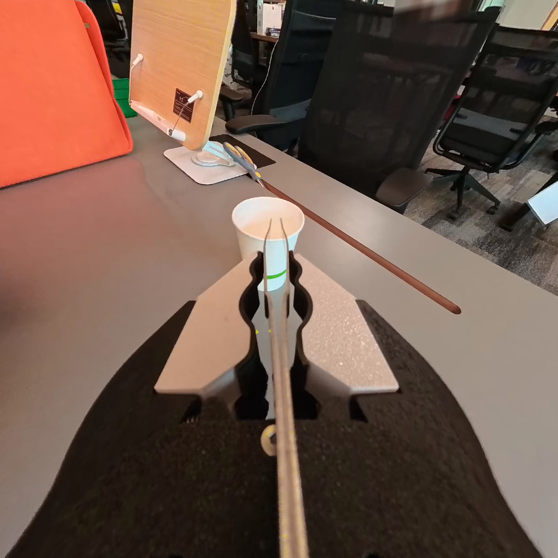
How far does point (243, 136) lie from the point of view of this shot? (Unit: centimeters)
About 75.5 centimetres from the camera.
How distant is point (243, 136) from point (208, 257)? (Unit: centimeters)
The distance is about 55.9 centimetres.
From the camera's viewpoint, is point (28, 397) closer in than point (190, 361)? True or false?
False
